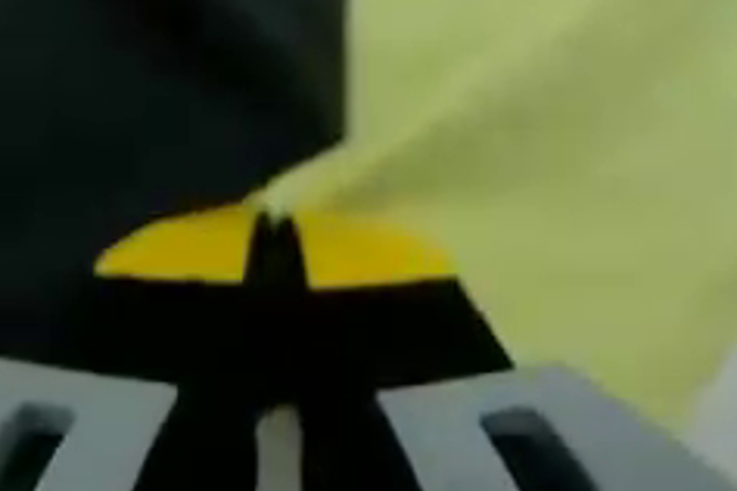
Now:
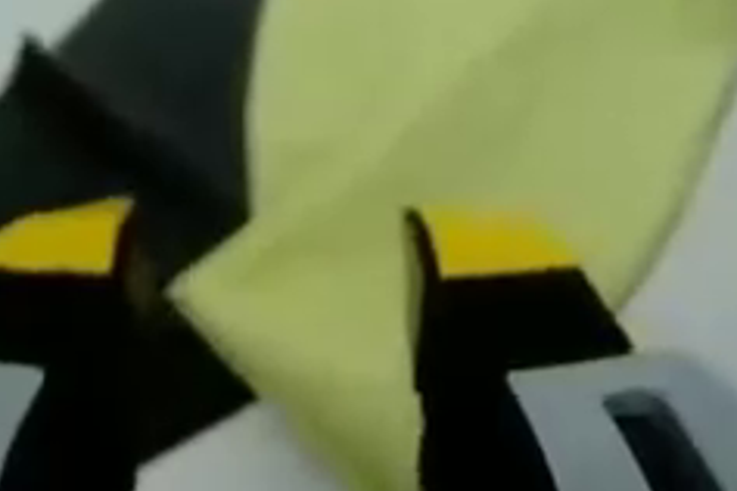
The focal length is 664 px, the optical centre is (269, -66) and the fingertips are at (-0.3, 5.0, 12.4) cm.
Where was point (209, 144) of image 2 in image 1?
[294, 25]
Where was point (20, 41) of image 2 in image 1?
out of view
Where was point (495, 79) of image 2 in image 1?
[622, 18]
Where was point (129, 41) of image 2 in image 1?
out of view
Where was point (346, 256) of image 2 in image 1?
[462, 197]
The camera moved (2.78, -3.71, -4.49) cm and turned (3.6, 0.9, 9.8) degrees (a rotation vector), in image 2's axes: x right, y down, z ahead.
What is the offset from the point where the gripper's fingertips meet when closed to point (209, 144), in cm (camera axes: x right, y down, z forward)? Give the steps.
Same point in image 1: (294, 25)
Lens distortion: small
Corrected for the turn = (294, 25) rotated by (-3.6, -0.9, -9.8) degrees = (303, 63)
Parallax in x = 303 − 209 = 94 px
Pixels from centre = 303 − 269 = 34 px
Depth = (focal length × move right − pixels from centre × move ahead) ÷ parallax = (664 × 2.78 − 34 × (-4.49)) ÷ 94 = (1845.92 − (-152.66)) ÷ 94 = 1998.58 ÷ 94 = 21.3 cm
Right of the camera ≈ -2.0 cm
Down from the camera ≈ 7.0 cm
From the fingertips = (right, down, depth) − fingertips = (-2.0, 7.0, 21.3) − (-0.3, 5.0, 12.4) = (-1.7, 2.0, 8.9) cm
Between the fingers? no
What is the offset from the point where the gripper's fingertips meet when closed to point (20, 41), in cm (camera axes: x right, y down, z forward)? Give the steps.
Same point in image 1: out of view, so can't triangulate
Estimated depth ≈ 22.7 cm
Right of the camera ≈ -9.1 cm
Down from the camera ≈ 3.9 cm
From the fingertips = (right, down, depth) − fingertips = (-9.1, 3.9, 22.7) − (-0.3, 5.0, 12.4) = (-8.8, -1.1, 10.3) cm
Between the fingers? no
